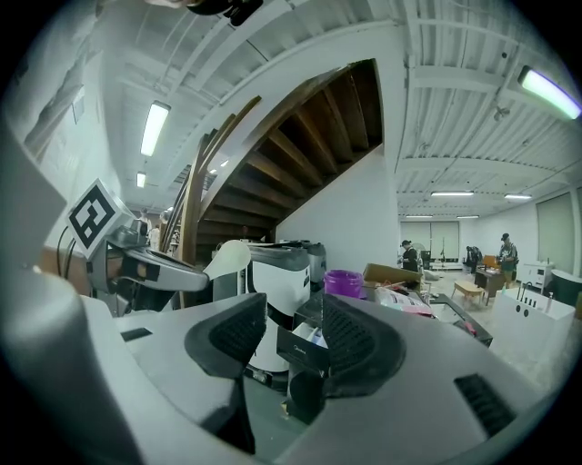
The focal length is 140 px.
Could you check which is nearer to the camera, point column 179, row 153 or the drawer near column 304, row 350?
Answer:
the drawer near column 304, row 350
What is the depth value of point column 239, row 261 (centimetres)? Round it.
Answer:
20 centimetres
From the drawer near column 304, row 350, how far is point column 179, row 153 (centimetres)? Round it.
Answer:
304 centimetres
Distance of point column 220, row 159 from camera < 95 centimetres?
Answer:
no
